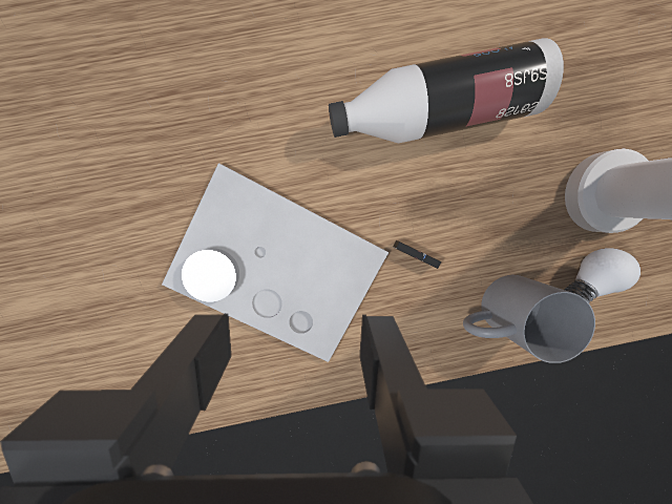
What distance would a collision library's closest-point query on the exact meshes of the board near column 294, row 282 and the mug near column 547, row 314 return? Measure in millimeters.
105 millimetres
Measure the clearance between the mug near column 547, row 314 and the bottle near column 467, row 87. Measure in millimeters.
166 millimetres
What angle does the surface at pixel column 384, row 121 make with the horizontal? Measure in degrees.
44 degrees
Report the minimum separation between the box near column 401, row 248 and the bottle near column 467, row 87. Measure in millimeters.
100 millimetres
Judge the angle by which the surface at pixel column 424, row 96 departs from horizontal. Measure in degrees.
7 degrees
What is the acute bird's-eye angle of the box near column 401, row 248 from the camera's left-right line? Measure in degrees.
25 degrees
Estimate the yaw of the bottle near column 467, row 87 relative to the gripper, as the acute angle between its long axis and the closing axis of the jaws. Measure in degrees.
14 degrees
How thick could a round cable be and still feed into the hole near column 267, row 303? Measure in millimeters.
33 millimetres
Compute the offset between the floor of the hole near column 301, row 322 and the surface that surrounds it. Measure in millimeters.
6 millimetres
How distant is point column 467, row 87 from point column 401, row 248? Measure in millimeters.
157 millimetres
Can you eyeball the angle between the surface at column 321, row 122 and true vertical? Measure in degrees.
90 degrees
